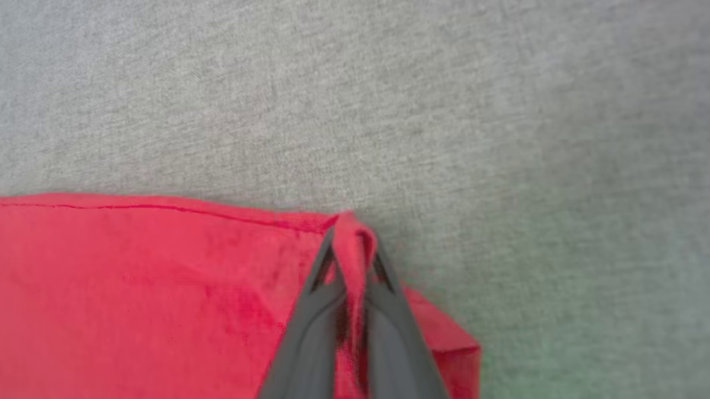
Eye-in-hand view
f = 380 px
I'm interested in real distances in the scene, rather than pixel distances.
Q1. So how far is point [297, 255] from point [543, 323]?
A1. Somewhere around 7.0 centimetres.

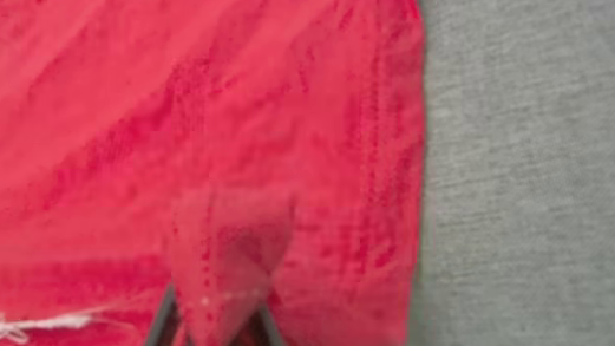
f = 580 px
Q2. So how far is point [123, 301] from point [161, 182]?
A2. Somewhere around 4.0 centimetres.

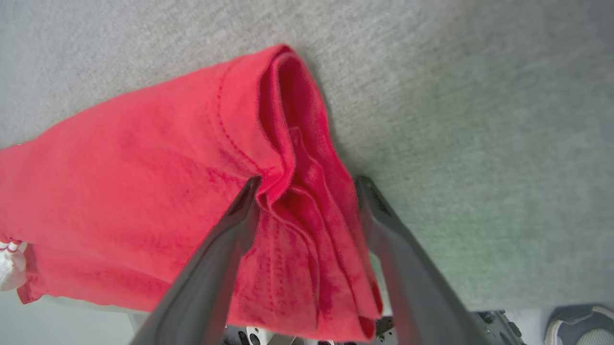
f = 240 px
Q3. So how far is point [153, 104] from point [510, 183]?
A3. Somewhere around 12.3 centimetres.

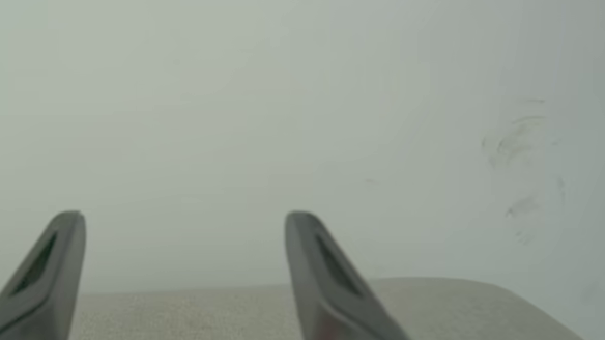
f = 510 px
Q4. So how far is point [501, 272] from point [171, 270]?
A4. Somewhere around 47.8 centimetres.

